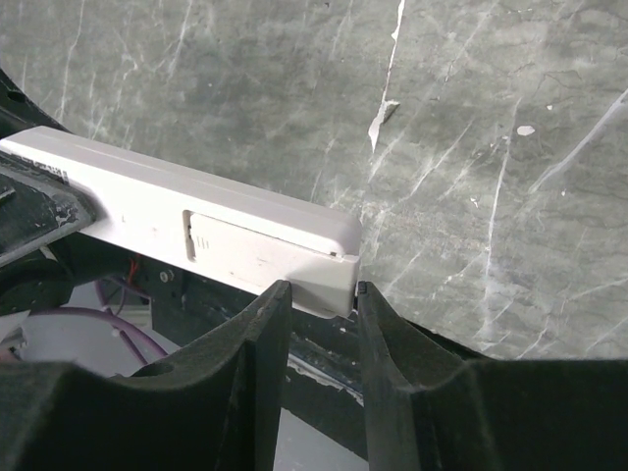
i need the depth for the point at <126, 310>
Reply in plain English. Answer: From where the picture was taken, the point at <126, 310> is about 18.4 in away.
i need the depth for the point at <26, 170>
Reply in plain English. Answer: From where the picture was taken, the point at <26, 170> is about 6.6 in away.
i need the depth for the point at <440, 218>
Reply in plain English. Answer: From where the picture was taken, the point at <440, 218> is about 10.0 in away.
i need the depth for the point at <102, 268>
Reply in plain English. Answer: From where the picture was taken, the point at <102, 268> is about 15.8 in away.
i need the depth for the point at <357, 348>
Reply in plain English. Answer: From where the picture was taken, the point at <357, 348> is about 12.1 in away.
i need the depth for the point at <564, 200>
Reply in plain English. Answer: From where the picture was taken, the point at <564, 200> is about 8.4 in away.
